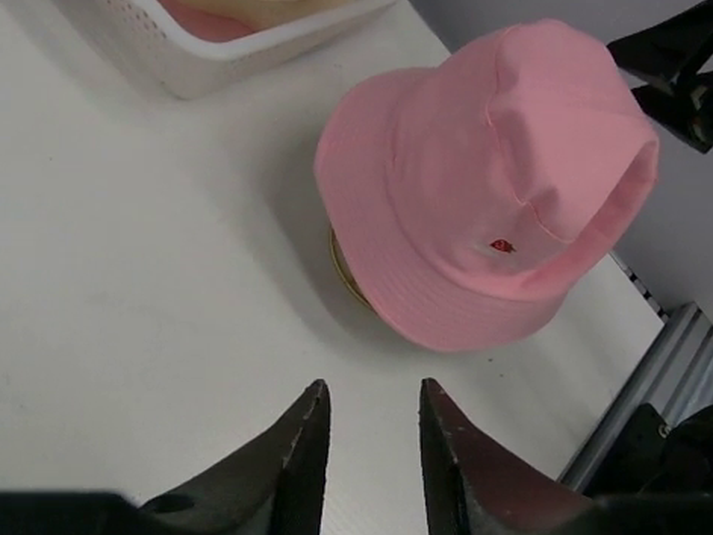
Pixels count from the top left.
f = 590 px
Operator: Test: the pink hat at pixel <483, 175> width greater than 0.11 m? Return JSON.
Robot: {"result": true}
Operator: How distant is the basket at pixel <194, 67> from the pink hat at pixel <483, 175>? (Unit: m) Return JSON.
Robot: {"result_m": 0.252}
